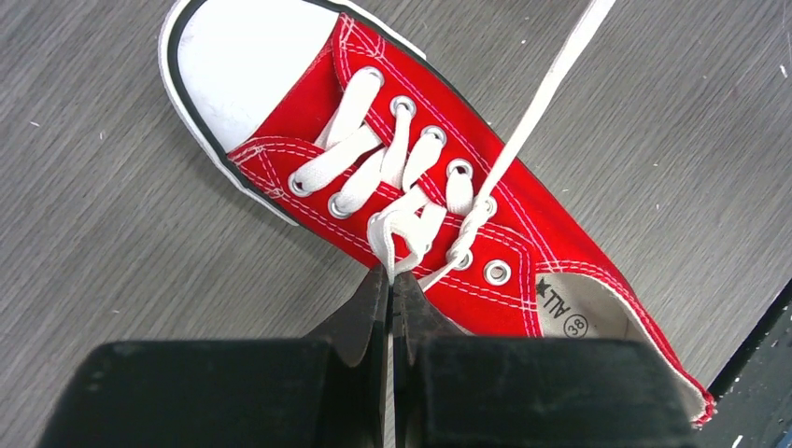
Please find the distance between the shoe and the gripper's fingertips. I need it in inches.

around 2.5 inches

How far ahead along the tool axis is the white toe cap from the TCP in inches?

around 2.2 inches

The white toe cap, left or right of the fingertips, and how much in inches?

1.8 inches left

